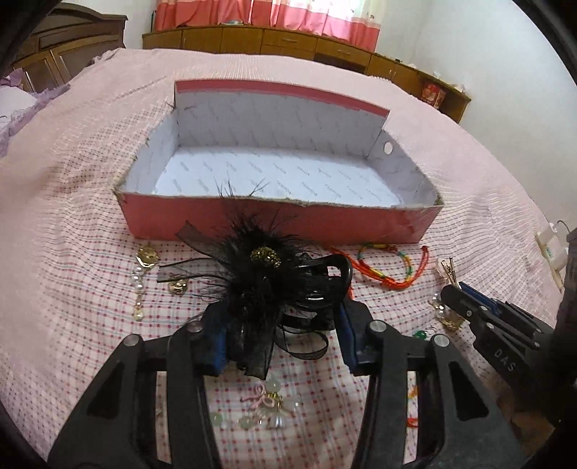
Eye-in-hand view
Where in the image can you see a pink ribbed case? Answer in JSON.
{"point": null}
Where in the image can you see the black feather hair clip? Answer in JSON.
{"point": [267, 285]}
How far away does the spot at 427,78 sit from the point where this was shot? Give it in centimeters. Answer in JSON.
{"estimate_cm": 141}
